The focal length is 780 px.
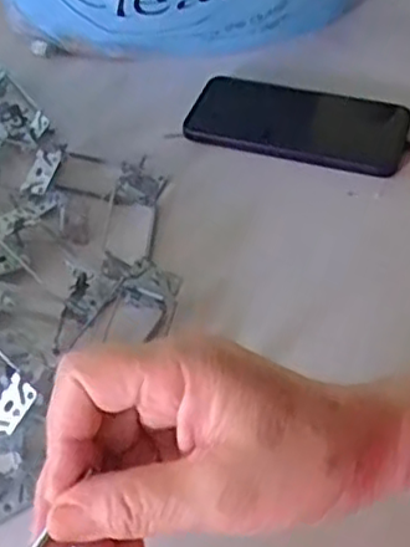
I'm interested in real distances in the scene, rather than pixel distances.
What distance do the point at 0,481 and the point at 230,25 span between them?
42.7 centimetres

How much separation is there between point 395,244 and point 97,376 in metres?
0.321

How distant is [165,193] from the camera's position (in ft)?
1.904

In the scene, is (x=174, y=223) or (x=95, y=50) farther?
(x=95, y=50)

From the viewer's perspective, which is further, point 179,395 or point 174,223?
point 174,223

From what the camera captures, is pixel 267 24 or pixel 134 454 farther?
pixel 267 24

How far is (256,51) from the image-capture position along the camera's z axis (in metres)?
0.684

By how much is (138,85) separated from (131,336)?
0.870ft

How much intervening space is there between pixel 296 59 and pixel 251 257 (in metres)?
0.248

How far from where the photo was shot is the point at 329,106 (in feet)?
2.175

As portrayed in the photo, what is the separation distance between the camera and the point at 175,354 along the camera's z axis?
0.968ft

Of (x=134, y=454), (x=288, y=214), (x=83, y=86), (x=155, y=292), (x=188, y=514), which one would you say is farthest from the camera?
(x=83, y=86)

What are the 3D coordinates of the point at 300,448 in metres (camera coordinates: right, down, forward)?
(0.034, 0.063, 0.289)

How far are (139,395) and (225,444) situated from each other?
3.6 cm

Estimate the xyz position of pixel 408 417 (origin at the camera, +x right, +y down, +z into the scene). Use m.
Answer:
(0.079, 0.055, 0.314)

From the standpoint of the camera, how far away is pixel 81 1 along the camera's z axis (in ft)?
2.058

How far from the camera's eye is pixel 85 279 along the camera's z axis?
1.676 ft

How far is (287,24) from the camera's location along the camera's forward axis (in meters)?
0.704

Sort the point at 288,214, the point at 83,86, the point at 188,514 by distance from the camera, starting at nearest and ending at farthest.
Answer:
the point at 188,514
the point at 288,214
the point at 83,86

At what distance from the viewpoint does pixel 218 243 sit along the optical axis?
0.569 metres

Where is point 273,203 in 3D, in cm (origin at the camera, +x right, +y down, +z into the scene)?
(5.0, -5.1, 57.1)

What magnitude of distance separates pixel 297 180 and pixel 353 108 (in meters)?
0.114

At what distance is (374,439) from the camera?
301mm
